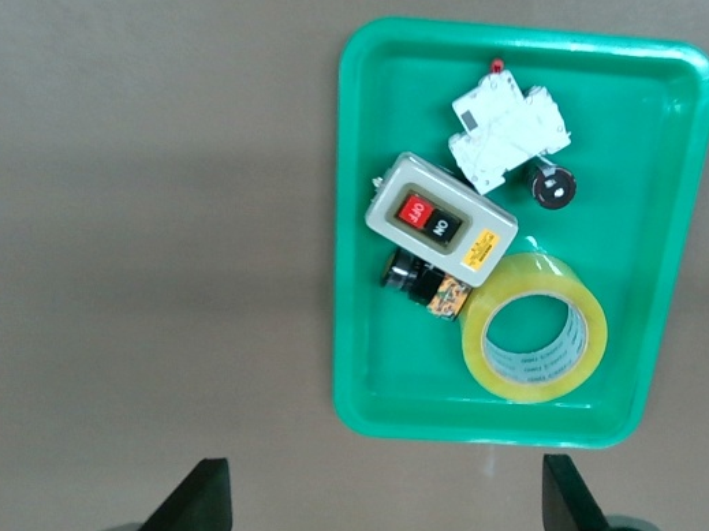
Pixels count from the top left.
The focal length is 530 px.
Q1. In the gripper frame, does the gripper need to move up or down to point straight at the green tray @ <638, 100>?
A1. up

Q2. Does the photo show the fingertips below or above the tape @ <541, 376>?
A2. below

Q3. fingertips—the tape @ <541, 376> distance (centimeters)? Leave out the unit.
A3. 28.3

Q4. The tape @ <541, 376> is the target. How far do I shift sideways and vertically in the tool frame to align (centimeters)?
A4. 10.6 right, then 4.9 down

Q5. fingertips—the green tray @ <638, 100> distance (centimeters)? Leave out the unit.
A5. 33.6

